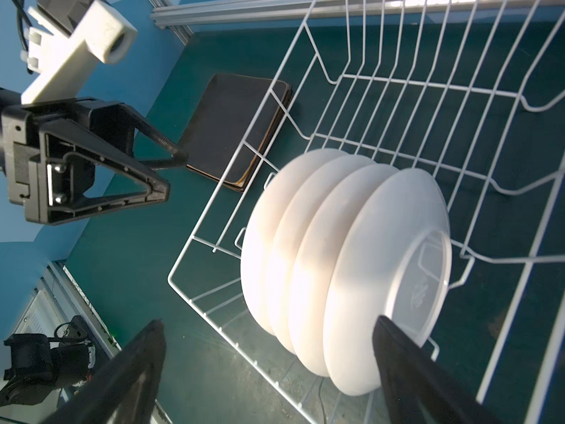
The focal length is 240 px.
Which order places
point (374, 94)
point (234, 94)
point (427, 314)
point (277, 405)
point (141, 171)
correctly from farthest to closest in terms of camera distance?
point (234, 94) → point (374, 94) → point (277, 405) → point (427, 314) → point (141, 171)

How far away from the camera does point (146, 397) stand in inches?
3.26

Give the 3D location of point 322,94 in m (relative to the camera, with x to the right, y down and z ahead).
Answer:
(0.069, -0.196, 0.422)

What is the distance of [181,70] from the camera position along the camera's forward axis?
0.626 m

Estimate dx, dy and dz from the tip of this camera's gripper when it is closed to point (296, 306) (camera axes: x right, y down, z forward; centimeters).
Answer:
(1.8, 2.1, 8.8)

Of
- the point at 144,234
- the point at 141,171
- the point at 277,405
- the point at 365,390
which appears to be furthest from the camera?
the point at 144,234

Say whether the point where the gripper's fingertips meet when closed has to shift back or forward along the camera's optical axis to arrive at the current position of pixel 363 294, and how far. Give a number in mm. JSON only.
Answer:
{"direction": "forward", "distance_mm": 80}

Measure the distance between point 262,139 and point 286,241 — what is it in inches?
10.26

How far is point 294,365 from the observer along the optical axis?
336mm

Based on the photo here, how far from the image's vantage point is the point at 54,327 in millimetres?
527

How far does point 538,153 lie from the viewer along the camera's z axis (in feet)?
0.973

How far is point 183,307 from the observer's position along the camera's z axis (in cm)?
42.3

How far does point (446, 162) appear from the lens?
0.320 meters

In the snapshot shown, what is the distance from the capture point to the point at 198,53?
616 millimetres

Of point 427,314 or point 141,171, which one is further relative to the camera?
point 427,314

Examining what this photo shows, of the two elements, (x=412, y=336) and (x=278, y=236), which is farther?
(x=412, y=336)

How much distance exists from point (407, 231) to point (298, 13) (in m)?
0.425

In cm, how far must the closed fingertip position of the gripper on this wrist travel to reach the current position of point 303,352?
11.7

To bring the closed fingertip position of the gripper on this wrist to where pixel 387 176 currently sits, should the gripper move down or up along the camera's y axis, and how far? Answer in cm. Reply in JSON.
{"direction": "up", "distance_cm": 7.3}

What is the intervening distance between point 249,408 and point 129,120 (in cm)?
37.4

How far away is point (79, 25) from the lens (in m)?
0.145

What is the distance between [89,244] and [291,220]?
2.082 feet

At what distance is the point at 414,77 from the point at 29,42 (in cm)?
43.7

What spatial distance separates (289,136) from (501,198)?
0.296m

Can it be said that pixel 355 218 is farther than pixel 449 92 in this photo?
No

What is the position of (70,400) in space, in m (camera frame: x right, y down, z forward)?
(-0.053, 0.044, 0.057)

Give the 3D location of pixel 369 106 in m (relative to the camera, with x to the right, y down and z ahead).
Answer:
(0.133, -0.153, 0.373)
